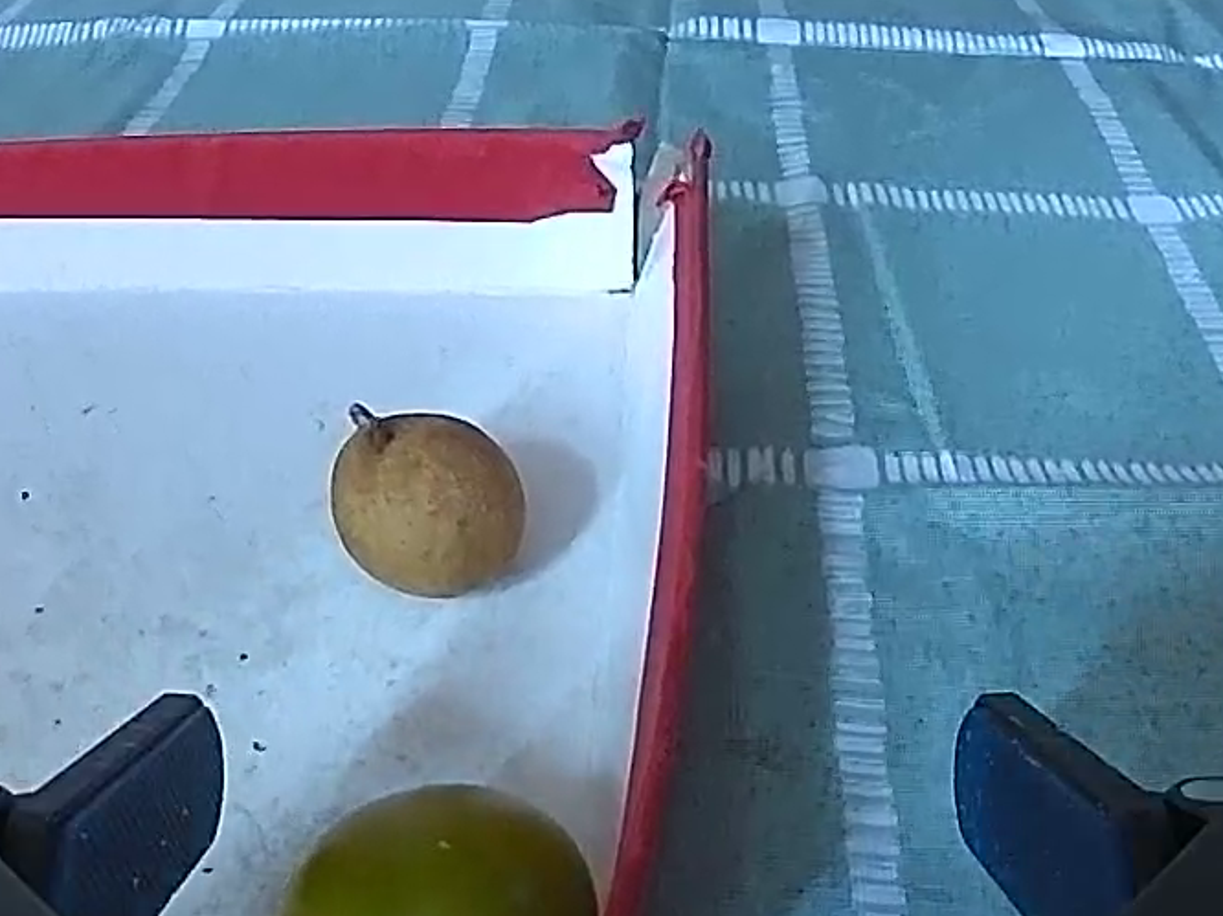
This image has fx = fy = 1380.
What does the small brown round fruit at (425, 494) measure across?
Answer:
Approx. 2.9 centimetres.
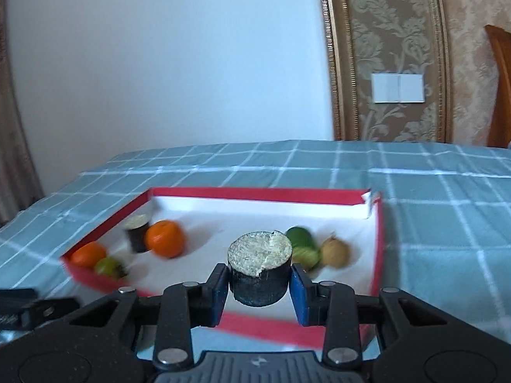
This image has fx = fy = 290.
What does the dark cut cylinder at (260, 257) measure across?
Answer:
Approx. 2.7 centimetres.
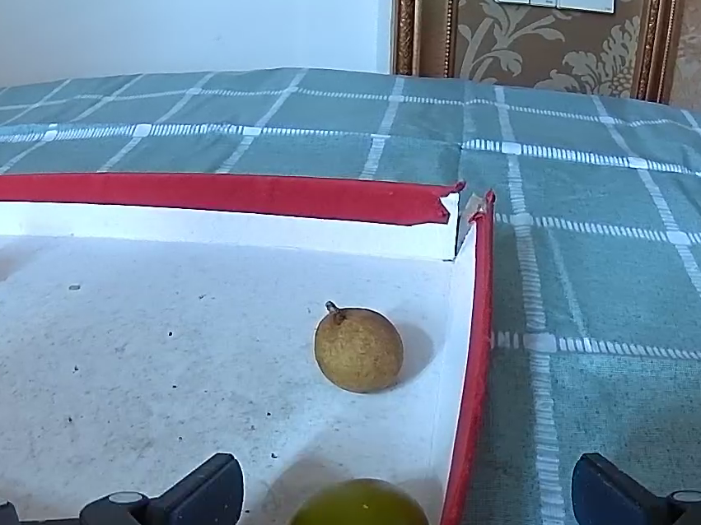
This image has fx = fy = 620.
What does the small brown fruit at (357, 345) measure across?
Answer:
Approx. 2.9 centimetres.
